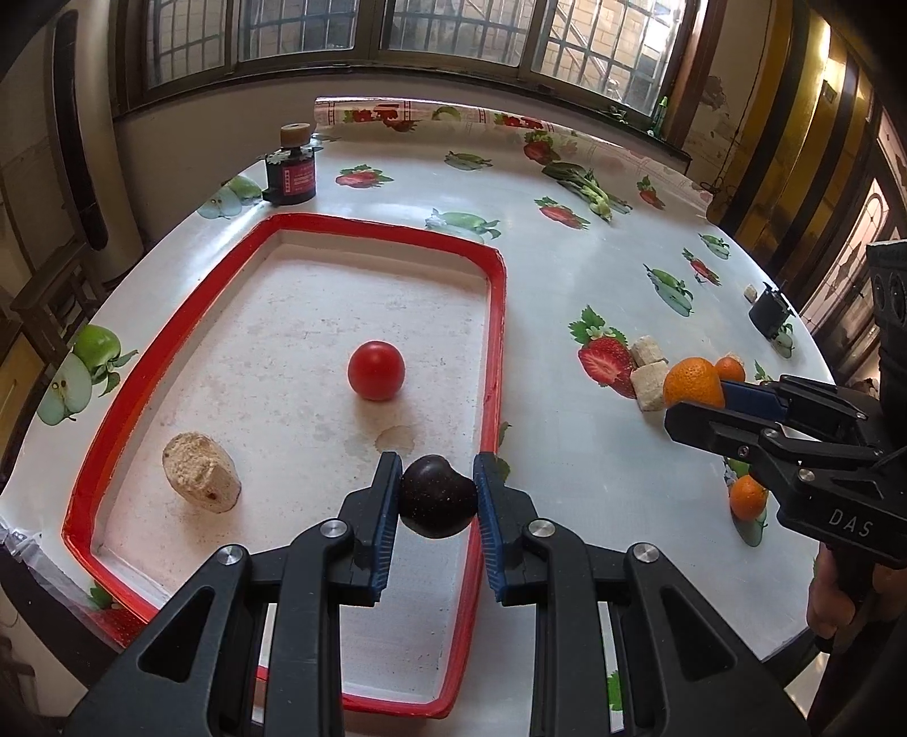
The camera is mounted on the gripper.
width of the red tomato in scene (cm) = 3.0
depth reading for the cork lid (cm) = 28.2
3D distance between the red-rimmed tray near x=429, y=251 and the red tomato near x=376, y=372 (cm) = 14.4
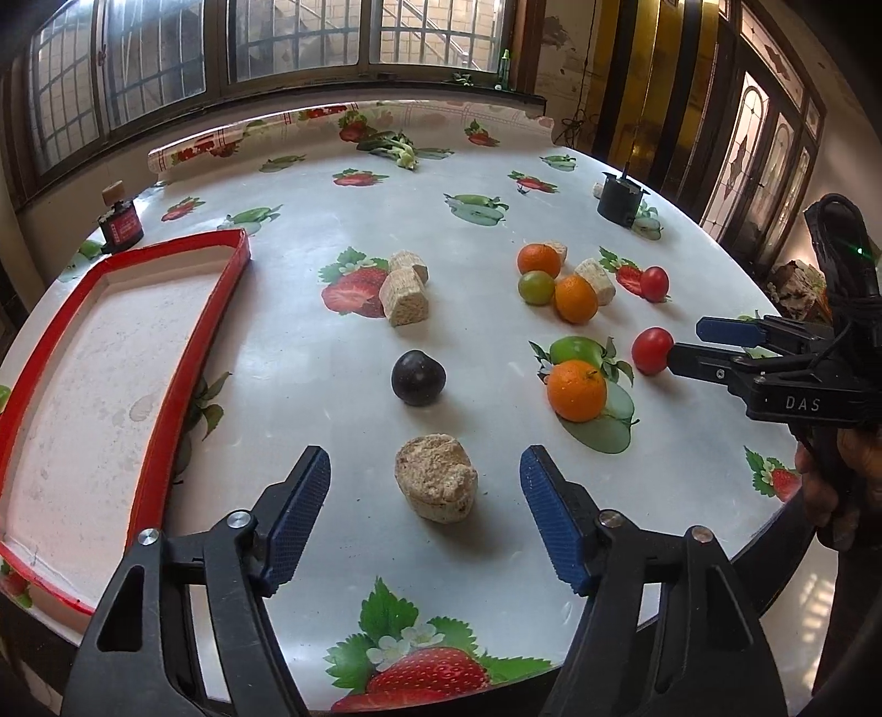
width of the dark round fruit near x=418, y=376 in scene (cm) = 2.7
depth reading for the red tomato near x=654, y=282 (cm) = 25.3
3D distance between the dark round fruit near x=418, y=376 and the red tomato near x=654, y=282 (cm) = 24.4
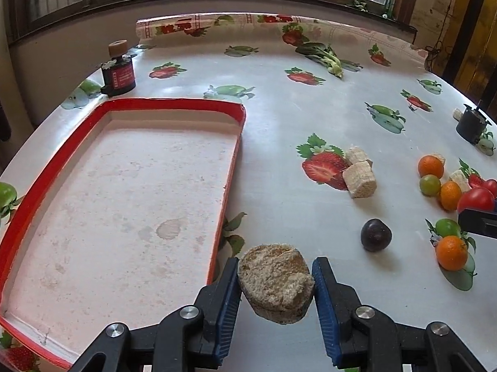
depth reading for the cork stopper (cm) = 29.5
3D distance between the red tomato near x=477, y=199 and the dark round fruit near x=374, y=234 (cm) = 9.3
